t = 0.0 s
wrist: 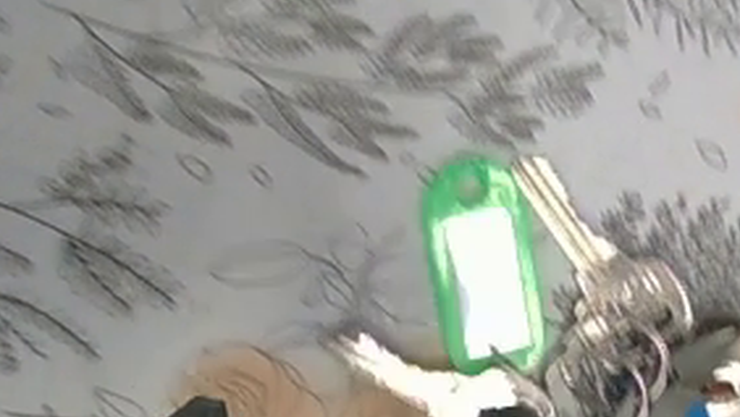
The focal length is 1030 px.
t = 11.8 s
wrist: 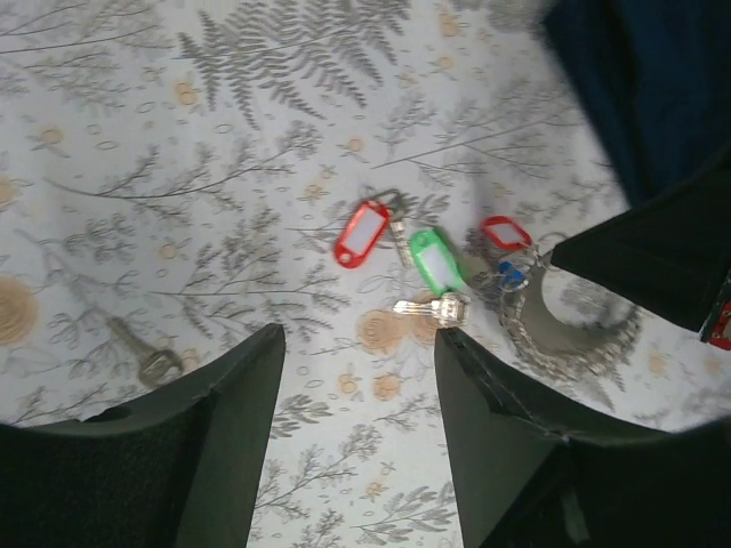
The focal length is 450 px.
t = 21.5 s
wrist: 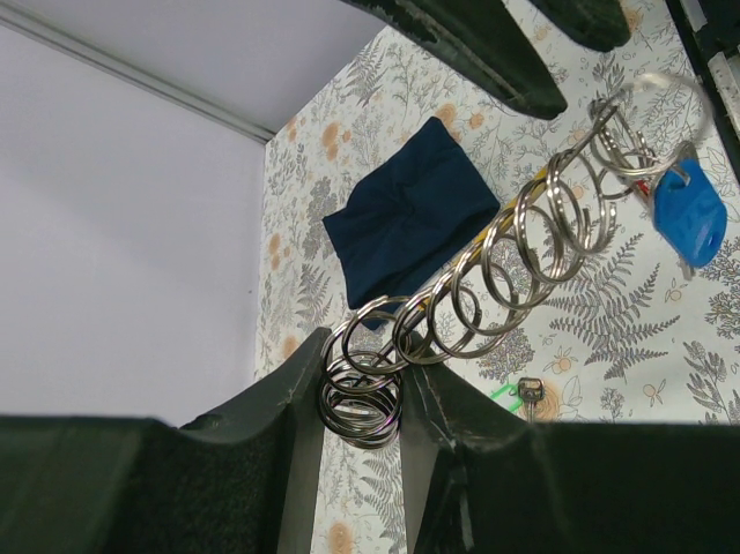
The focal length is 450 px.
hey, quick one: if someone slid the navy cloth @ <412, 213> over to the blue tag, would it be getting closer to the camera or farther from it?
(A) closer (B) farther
A

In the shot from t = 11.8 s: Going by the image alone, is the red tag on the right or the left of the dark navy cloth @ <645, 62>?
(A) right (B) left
B

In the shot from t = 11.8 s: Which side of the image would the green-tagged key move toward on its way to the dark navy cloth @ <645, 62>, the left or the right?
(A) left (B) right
B

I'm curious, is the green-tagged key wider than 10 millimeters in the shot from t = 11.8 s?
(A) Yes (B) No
A

